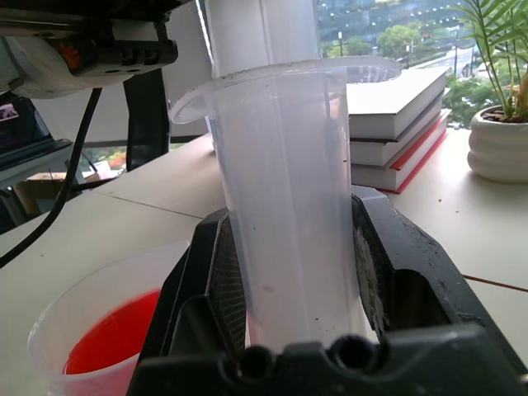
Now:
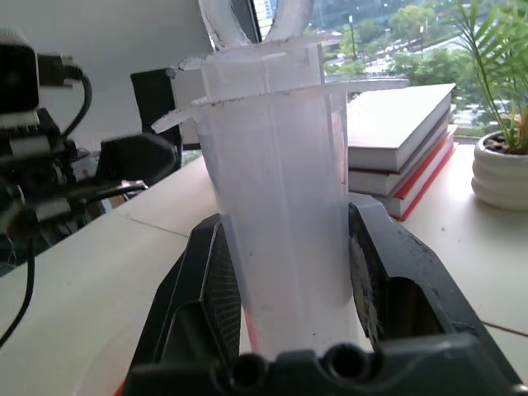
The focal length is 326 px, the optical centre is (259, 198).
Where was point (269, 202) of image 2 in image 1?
moved
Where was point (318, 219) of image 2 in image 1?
moved
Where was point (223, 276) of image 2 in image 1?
on the gripper
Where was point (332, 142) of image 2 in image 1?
moved
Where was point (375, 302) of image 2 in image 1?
on the gripper
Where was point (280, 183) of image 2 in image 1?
moved
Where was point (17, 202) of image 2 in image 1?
out of view
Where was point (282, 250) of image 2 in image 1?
moved
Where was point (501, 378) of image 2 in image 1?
on the gripper
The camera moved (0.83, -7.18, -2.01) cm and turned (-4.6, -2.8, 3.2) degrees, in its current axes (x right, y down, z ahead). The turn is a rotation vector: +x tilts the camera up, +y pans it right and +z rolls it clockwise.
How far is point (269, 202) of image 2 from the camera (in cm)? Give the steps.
In image 1: it moved, so can't triangulate
Depth ≈ 7.6 cm
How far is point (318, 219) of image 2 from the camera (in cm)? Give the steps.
In image 1: it moved, so can't triangulate
Depth ≈ 7.8 cm
